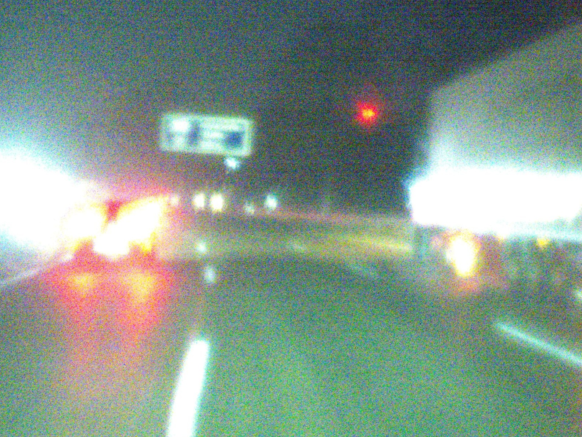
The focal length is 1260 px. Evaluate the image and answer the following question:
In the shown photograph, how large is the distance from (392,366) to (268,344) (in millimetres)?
2221

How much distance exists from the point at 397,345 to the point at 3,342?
4.31 meters

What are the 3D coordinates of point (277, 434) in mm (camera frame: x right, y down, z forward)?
(-88, 1444, 8461)

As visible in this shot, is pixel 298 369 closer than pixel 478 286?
Yes

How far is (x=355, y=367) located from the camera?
39.3 ft

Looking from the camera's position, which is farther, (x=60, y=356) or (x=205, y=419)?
(x=60, y=356)

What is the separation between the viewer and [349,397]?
10.1 metres

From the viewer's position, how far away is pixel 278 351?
13191mm

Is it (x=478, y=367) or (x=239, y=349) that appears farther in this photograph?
(x=239, y=349)

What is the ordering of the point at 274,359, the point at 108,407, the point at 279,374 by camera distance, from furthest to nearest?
the point at 274,359 → the point at 279,374 → the point at 108,407

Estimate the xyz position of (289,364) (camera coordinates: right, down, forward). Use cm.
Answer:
(-1, 138, 1203)

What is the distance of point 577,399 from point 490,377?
4.22 ft

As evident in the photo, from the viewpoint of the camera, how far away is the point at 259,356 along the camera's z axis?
1302cm

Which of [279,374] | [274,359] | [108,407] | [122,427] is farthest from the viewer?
[274,359]

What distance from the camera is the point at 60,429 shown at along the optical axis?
8.54 metres

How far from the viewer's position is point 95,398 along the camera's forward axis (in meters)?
9.98

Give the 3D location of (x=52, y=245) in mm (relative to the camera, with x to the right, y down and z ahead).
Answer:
(-5257, 587, 27719)

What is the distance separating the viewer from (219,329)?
51.8 feet

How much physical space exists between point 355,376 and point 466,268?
13477mm

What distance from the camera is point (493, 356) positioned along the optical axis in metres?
12.8

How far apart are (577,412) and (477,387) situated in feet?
4.23

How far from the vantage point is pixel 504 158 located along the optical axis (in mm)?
22178

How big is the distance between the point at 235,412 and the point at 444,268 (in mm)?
15809
